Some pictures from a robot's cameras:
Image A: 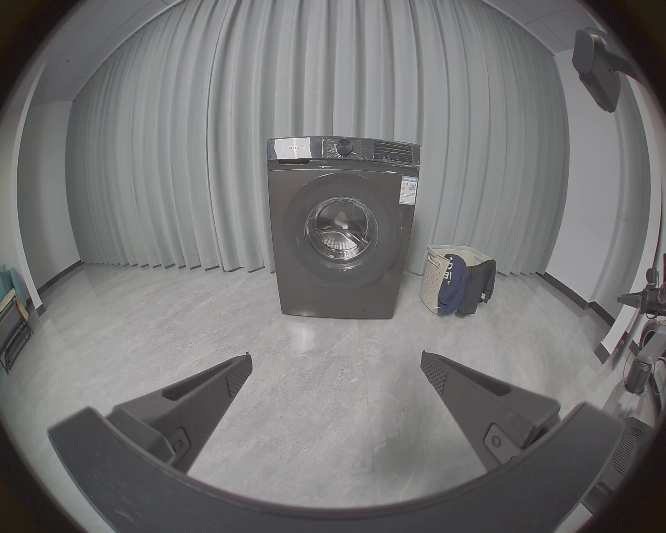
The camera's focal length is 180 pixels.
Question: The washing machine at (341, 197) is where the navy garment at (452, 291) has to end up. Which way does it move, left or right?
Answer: left

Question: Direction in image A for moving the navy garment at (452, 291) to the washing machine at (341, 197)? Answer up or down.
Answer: up

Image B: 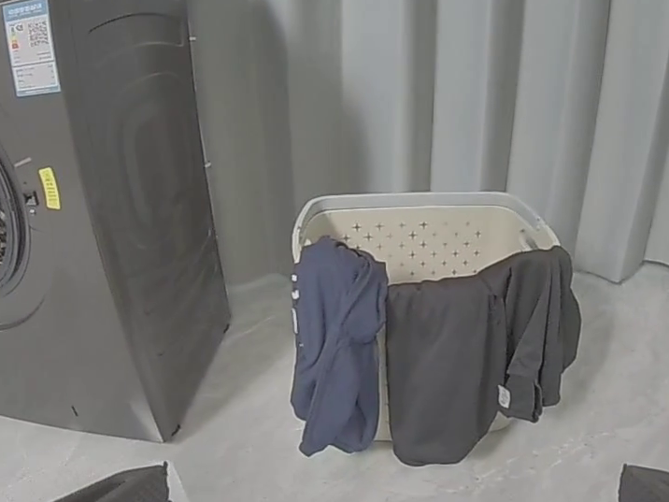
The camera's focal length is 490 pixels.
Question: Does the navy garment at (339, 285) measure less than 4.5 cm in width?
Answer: nope

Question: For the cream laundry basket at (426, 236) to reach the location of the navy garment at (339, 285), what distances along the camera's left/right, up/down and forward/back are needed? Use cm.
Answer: left 13.4 cm, down 5.6 cm and back 28.7 cm

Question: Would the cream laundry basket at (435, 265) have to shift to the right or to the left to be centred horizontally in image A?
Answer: left

